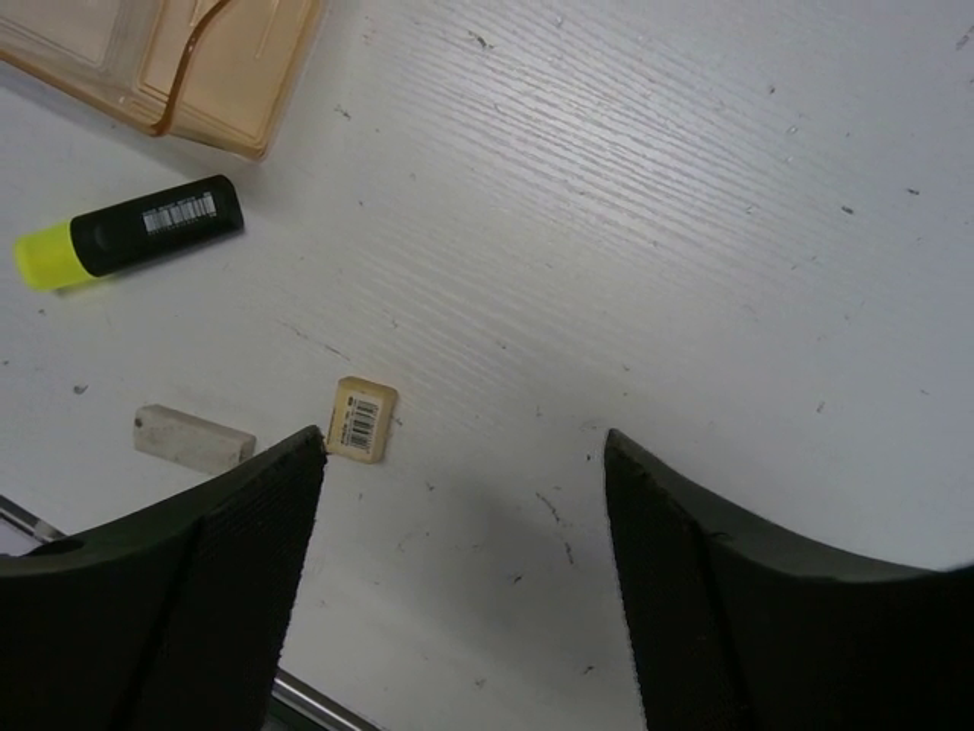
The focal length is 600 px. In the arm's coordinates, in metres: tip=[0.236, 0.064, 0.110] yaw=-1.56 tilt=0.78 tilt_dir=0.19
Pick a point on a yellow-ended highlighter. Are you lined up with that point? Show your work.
Yellow-ended highlighter: pixel (119, 236)
Where the gripper would land if lowered vertically: (514, 385)
Offset right in the picture ≈ -0.170 m
Offset up in the picture ≈ 0.062 m
Picture right, in the arm's axes = (cos(yaw), sin(yaw)) = (cos(-1.56), sin(-1.56)) = (0.011, -1.000)
Picture up, in the arm's axes = (-sin(yaw), cos(yaw)) = (1.000, 0.011)
Move = offset right × picture right + offset up × picture up = -0.170 × (0.011, -1.000) + 0.062 × (1.000, 0.011) = (0.060, 0.171) m
New position = tip + move = (0.236, 0.064) + (0.060, 0.171) = (0.296, 0.235) m
Distance to move = √(0.060² + 0.171²) = 0.181 m
Lined up (within 0.02 m)? 0.181 ≥ 0.02, so no
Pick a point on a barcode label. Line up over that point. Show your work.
Barcode label: pixel (171, 217)
Where the gripper would land if lowered vertically: (514, 385)
Offset right in the picture ≈ -0.145 m
Offset up in the picture ≈ 0.070 m
Picture right, in the arm's axes = (cos(yaw), sin(yaw)) = (cos(-1.56), sin(-1.56)) = (0.011, -1.000)
Picture up, in the arm's axes = (-sin(yaw), cos(yaw)) = (1.000, 0.011)
Move = offset right × picture right + offset up × picture up = -0.145 × (0.011, -1.000) + 0.070 × (1.000, 0.011) = (0.068, 0.146) m
New position = tip + move = (0.236, 0.064) + (0.068, 0.146) = (0.304, 0.210) m
Distance to move = √(0.068² + 0.146²) = 0.161 m
Already lined up (within 0.02 m)? 0.161 ≥ 0.02, so no
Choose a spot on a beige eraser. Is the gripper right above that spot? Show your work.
Beige eraser: pixel (362, 402)
Where the gripper would land if lowered vertically: (514, 385)
Offset right in the picture ≈ -0.062 m
Offset up in the picture ≈ -0.007 m
Picture right, in the arm's axes = (cos(yaw), sin(yaw)) = (cos(-1.56), sin(-1.56)) = (0.011, -1.000)
Picture up, in the arm's axes = (-sin(yaw), cos(yaw)) = (1.000, 0.011)
Move = offset right × picture right + offset up × picture up = -0.062 × (0.011, -1.000) + (-0.007) × (1.000, 0.011) = (-0.008, 0.062) m
New position = tip + move = (0.236, 0.064) + (-0.008, 0.062) = (0.228, 0.126) m
Distance to move = √((-0.008)² + 0.062²) = 0.063 m
Lined up (within 0.02 m)? 0.063 ≥ 0.02, so no
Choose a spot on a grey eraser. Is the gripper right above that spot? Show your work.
Grey eraser: pixel (187, 440)
Where the gripper would land if lowered vertically: (514, 385)
Offset right in the picture ≈ -0.147 m
Offset up in the picture ≈ -0.028 m
Picture right, in the arm's axes = (cos(yaw), sin(yaw)) = (cos(-1.56), sin(-1.56)) = (0.011, -1.000)
Picture up, in the arm's axes = (-sin(yaw), cos(yaw)) = (1.000, 0.011)
Move = offset right × picture right + offset up × picture up = -0.147 × (0.011, -1.000) + (-0.028) × (1.000, 0.011) = (-0.030, 0.147) m
New position = tip + move = (0.236, 0.064) + (-0.030, 0.147) = (0.206, 0.211) m
Distance to move = √((-0.030)² + 0.147²) = 0.150 m
Lined up (within 0.02 m)? 0.150 ≥ 0.02, so no
